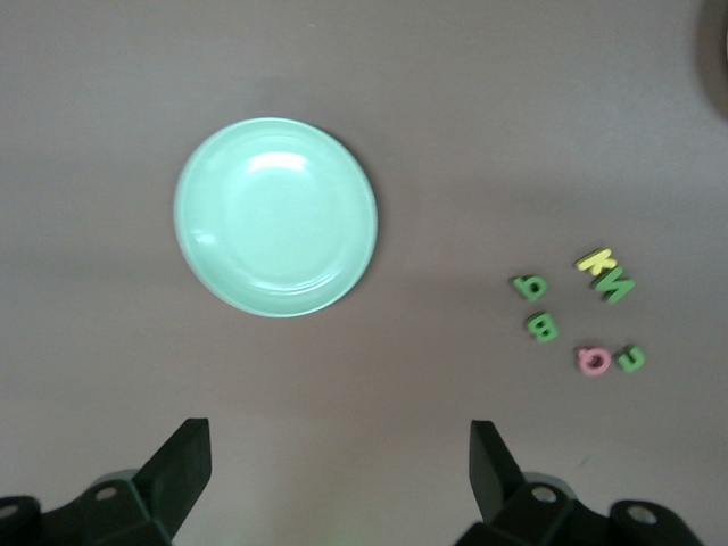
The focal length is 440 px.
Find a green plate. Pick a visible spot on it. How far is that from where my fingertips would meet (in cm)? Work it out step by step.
Where the fingertips would meet: pixel (339, 444), depth ≈ 16.4 cm
Green plate: pixel (276, 207), depth ≈ 45.6 cm
Forward = object depth - fingertip depth = 45.6 - 16.4 = 29.2 cm
Right of the fingertips ≈ -8.3 cm
Down from the fingertips ≈ -13.5 cm
Distance = √(forward² + right² + down²) = √(29.2² + (-8.3)² + (-13.5)²) = 33.2 cm
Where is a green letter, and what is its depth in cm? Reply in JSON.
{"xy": [542, 327], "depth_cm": 47.9}
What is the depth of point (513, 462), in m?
0.121
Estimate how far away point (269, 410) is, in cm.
53.0
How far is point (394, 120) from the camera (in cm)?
43.0
